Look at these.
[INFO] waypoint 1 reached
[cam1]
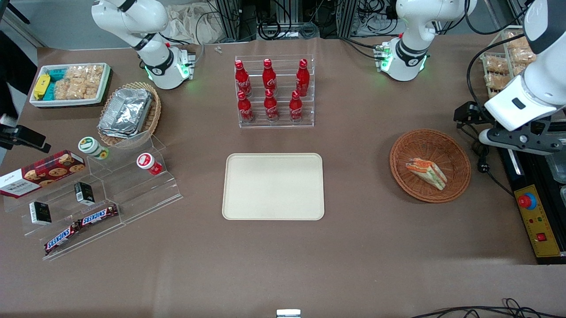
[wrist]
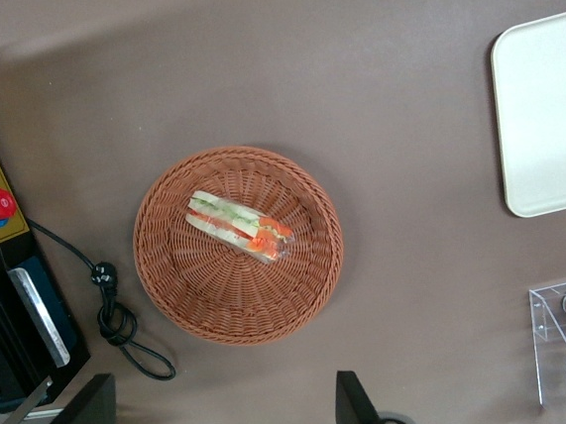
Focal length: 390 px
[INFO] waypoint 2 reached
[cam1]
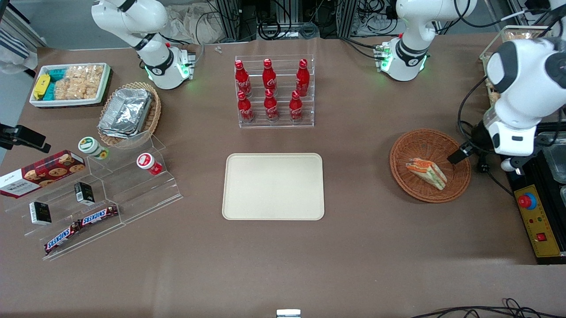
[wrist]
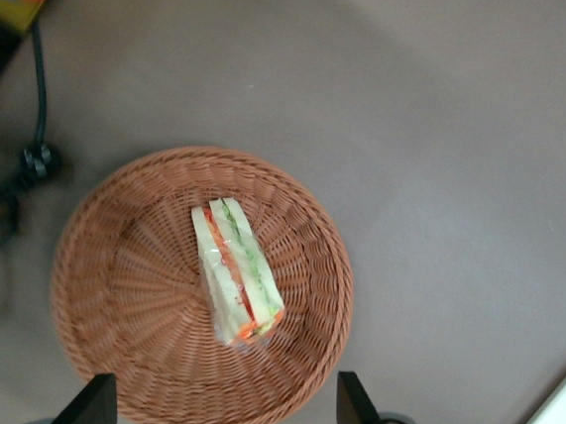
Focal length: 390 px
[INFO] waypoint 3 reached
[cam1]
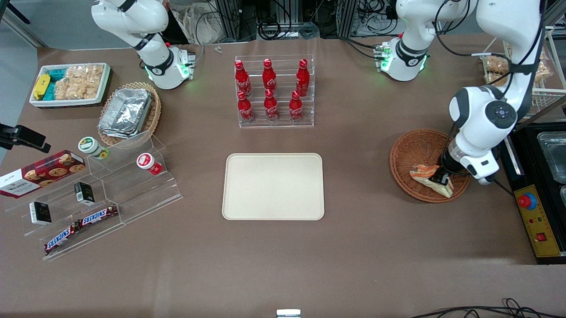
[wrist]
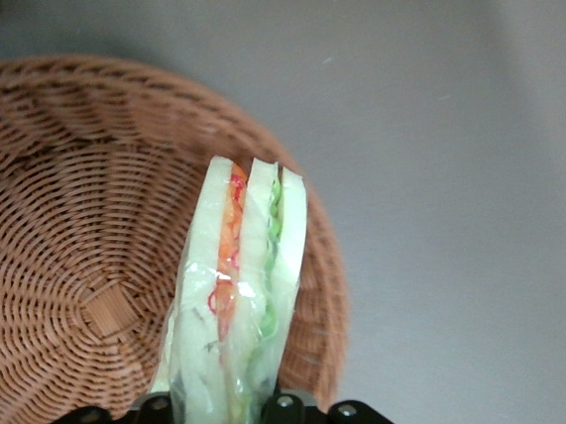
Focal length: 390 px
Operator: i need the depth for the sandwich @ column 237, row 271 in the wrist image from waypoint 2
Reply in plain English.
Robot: The sandwich @ column 237, row 271 in the wrist image from waypoint 2 has a depth from the camera of 35.5 cm.
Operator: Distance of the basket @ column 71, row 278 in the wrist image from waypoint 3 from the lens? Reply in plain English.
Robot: The range from the camera to the basket @ column 71, row 278 in the wrist image from waypoint 3 is 24.4 cm.
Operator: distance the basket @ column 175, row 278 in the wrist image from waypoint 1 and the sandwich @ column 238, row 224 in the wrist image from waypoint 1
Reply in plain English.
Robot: Between the basket @ column 175, row 278 in the wrist image from waypoint 1 and the sandwich @ column 238, row 224 in the wrist image from waypoint 1, the distance is 13.7 cm.
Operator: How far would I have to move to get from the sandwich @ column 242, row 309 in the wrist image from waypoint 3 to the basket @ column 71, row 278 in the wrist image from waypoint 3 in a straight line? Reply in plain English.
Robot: The distance of the sandwich @ column 242, row 309 in the wrist image from waypoint 3 from the basket @ column 71, row 278 in the wrist image from waypoint 3 is about 16.8 cm.
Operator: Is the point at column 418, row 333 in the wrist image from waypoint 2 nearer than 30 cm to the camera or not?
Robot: nope
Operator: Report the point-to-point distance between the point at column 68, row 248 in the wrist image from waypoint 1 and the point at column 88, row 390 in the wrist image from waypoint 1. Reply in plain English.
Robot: The estimated distance from the point at column 88, row 390 in the wrist image from waypoint 1 to the point at column 68, row 248 in the wrist image from waypoint 1 is 53.1 cm.
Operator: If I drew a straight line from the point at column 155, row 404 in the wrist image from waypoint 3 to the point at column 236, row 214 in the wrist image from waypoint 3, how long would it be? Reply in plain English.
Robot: A straight line from the point at column 155, row 404 in the wrist image from waypoint 3 to the point at column 236, row 214 in the wrist image from waypoint 3 would be 6.9 cm long.
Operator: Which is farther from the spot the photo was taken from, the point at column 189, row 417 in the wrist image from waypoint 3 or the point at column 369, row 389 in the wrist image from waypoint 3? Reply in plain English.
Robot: Given the point at column 189, row 417 in the wrist image from waypoint 3 and the point at column 369, row 389 in the wrist image from waypoint 3, the farther one from the lens is the point at column 369, row 389 in the wrist image from waypoint 3.
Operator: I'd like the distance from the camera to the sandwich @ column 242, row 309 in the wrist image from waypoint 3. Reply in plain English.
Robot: Along the camera's viewing axis, the sandwich @ column 242, row 309 in the wrist image from waypoint 3 is 13.1 cm out.
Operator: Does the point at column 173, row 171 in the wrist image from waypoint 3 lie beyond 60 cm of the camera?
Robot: nope
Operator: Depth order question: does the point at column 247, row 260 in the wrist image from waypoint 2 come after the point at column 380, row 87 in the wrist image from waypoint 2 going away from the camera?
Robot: nope
